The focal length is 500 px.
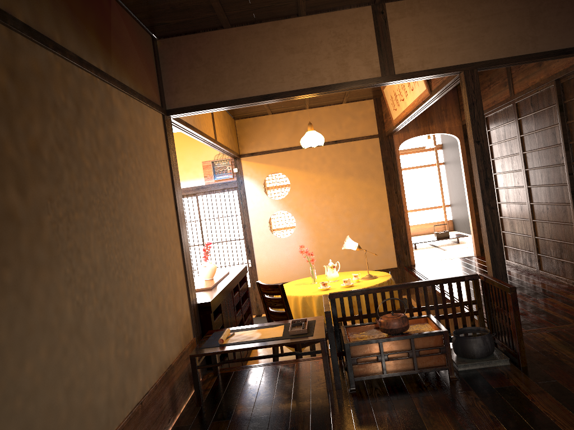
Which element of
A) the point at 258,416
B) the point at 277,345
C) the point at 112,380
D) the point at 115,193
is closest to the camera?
the point at 112,380

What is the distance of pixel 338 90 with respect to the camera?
12.4 feet

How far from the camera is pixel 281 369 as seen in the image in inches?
144

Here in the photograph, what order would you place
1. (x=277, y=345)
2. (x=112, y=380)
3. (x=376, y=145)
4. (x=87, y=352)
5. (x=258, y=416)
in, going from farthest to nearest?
1. (x=376, y=145)
2. (x=277, y=345)
3. (x=258, y=416)
4. (x=112, y=380)
5. (x=87, y=352)

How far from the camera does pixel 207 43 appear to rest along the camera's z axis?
12.4 ft

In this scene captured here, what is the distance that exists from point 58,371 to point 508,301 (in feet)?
8.60

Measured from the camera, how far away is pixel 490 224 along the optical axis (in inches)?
145

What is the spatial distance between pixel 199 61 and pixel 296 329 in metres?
2.11

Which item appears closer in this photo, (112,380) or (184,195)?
(112,380)

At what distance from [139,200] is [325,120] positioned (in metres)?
5.04

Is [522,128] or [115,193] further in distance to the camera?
[522,128]

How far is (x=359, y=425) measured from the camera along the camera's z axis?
262cm

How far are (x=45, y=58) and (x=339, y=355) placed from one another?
9.06 feet

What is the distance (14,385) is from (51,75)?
1249mm

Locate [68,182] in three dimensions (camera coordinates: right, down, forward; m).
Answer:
(-0.93, -0.08, 2.12)

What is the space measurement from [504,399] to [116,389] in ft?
6.57

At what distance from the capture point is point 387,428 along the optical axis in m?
2.54

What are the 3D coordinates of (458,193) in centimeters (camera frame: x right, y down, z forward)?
(377, -16, 1089)

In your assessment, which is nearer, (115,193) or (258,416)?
(115,193)

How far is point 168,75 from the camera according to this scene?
380 cm

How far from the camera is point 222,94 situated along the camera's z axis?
3.78 meters

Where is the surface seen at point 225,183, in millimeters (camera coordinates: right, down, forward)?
(-959, -268, 7694)

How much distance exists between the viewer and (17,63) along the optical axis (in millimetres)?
1860
